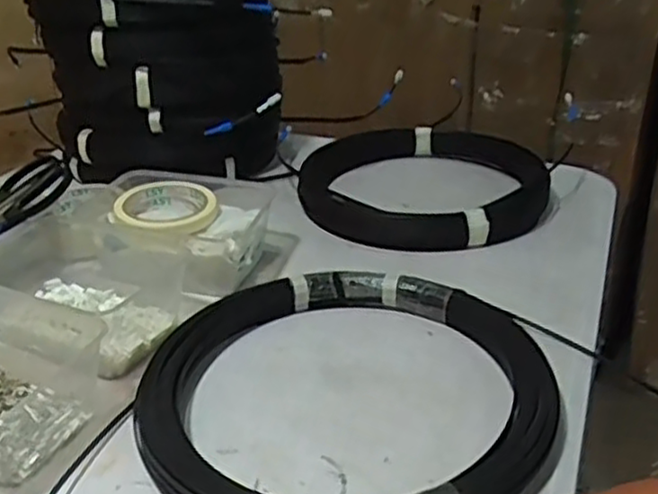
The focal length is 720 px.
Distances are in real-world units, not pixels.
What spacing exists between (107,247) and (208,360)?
0.572ft

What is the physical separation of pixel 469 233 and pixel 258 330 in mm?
243

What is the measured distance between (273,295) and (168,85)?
293mm

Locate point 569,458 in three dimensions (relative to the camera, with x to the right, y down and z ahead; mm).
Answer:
(158, 139, 475)

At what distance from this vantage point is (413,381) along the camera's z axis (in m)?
0.55

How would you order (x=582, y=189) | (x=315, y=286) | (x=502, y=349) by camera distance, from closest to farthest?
(x=502, y=349) → (x=315, y=286) → (x=582, y=189)

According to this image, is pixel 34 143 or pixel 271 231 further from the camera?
pixel 34 143

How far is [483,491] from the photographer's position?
416mm

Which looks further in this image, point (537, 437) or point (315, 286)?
point (315, 286)

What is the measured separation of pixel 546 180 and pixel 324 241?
10.06 inches

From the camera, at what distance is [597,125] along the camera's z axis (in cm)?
141.3

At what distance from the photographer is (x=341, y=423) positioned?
514 mm

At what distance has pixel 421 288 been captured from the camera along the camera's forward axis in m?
0.62

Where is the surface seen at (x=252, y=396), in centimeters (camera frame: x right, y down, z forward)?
(-5.8, 11.3, 54.4)

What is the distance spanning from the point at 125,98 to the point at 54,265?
20.3cm

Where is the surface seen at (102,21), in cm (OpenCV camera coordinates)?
(-23.7, -23.7, 75.0)

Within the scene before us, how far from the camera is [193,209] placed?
0.72 m

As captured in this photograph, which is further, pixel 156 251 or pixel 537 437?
pixel 156 251

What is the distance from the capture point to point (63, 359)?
1.907 ft

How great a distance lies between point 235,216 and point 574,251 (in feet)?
1.13

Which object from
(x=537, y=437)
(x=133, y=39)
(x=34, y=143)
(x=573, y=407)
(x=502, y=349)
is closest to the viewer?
(x=537, y=437)

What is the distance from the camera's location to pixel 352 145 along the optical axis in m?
0.93

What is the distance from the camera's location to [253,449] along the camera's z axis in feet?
1.63
